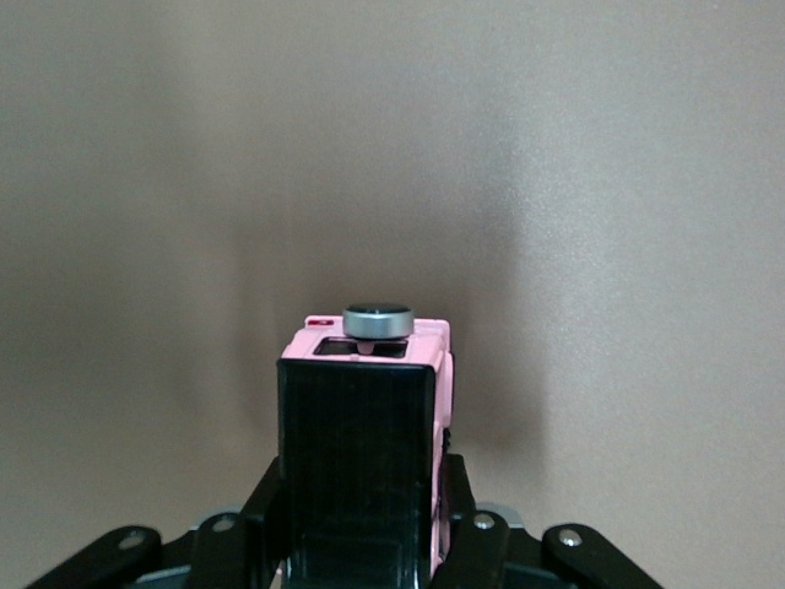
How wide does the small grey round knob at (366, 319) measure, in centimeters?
1.0cm or so.

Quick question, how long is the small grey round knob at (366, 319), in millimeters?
Roughly 19mm at its longest.

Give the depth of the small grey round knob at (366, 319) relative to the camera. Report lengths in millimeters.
Estimated at 129mm.

